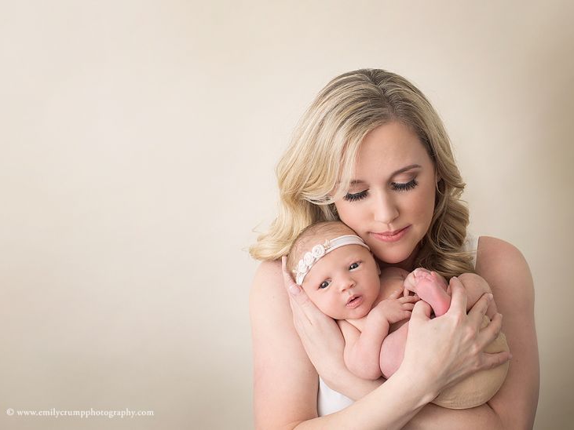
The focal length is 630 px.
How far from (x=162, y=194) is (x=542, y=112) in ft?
6.86

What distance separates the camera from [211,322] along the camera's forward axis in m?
3.65

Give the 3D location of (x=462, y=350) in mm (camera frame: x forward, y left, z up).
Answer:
(2090, -584, -449)

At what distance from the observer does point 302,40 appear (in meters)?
3.39

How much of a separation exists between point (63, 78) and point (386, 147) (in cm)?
199

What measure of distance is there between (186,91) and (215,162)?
1.37ft

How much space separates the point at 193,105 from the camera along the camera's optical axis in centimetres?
344

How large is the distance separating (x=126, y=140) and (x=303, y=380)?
179 centimetres

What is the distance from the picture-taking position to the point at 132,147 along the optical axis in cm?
349

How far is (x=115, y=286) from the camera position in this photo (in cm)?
362

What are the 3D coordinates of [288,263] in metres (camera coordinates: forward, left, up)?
(2.46, -0.01, -0.19)

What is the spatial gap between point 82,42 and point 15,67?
1.28 ft

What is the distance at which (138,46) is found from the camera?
3400 millimetres

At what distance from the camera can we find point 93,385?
3693 mm

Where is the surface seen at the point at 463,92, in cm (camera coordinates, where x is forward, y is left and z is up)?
(335, -94, 65)

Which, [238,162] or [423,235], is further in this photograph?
[238,162]

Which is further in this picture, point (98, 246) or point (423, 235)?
point (98, 246)

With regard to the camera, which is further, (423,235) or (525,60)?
(525,60)

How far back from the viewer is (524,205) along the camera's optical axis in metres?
3.42

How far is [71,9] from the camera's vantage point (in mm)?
3372

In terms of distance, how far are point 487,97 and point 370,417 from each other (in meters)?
1.97
